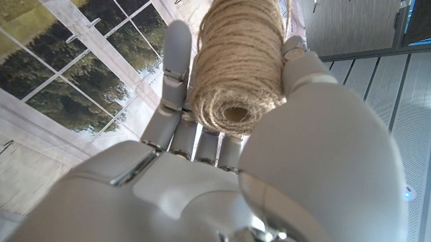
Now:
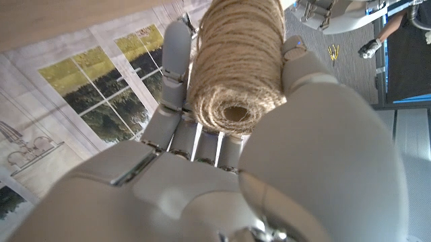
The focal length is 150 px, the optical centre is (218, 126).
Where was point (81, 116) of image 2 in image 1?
[27, 102]
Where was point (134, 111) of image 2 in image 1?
[105, 85]
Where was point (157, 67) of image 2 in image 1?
[127, 17]
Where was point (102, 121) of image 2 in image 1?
[62, 105]
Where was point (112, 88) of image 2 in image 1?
[62, 54]
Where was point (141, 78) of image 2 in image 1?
[104, 36]
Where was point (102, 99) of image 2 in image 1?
[52, 73]
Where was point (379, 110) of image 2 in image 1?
[390, 55]
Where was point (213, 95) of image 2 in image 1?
moved
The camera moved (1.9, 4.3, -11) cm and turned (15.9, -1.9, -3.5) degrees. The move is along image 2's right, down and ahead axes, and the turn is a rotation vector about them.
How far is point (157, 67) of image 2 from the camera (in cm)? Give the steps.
In image 1: (127, 17)
Lens distortion: small, but non-square pixels can throw off triangulation
Depth: about 53.7 cm
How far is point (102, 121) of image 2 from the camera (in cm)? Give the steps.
In image 1: (62, 105)
Lens distortion: small
Without the rotation = (62, 105) rotated by (-15.9, 1.9, 3.5) degrees = (73, 138)
Disparity in x = 73 - 102 = -29 px
Pixels from centre = 73 - 218 = -145 px
Depth = (focal length * move right - pixels from centre * move ahead) / disparity = (150 * 1.9 - (-145) * (-11)) / (-29) = (285 - 1595) / (-29) = -1310 / (-29) = 45.2 cm
